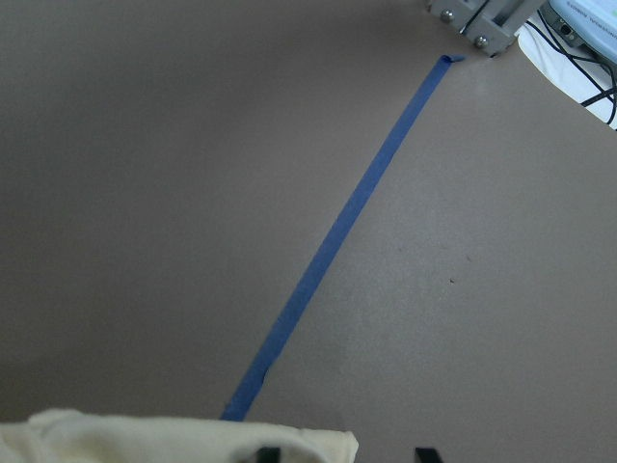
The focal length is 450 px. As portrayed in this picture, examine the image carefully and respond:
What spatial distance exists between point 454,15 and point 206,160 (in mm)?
227

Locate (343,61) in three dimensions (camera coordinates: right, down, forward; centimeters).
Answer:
(2.3, -11.6, 30.7)

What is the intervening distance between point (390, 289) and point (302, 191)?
0.251ft

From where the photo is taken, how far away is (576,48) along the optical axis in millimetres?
549

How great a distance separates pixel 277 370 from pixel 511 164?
0.223 meters

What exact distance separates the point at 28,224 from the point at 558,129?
1.198 ft

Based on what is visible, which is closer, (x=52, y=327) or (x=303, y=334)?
(x=52, y=327)

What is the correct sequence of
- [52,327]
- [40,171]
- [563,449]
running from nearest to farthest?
1. [52,327]
2. [40,171]
3. [563,449]

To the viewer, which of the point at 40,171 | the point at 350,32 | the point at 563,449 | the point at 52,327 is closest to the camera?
the point at 52,327

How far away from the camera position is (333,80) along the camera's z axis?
0.979 ft

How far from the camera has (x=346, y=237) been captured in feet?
0.848

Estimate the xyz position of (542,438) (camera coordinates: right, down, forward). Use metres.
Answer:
(0.131, 0.117, 0.250)

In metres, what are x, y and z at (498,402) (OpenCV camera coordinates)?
(0.106, 0.097, 0.250)

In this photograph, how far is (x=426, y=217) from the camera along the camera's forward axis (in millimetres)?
281

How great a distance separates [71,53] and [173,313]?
15.7cm

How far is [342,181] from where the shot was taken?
27.1cm

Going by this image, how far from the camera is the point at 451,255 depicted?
10.89 inches

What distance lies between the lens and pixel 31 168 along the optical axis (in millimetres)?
218

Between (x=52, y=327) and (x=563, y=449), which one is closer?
(x=52, y=327)

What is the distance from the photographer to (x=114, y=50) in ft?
0.841

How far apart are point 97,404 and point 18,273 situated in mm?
69

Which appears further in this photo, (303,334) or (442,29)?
(442,29)

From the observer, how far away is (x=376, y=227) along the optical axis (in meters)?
0.267
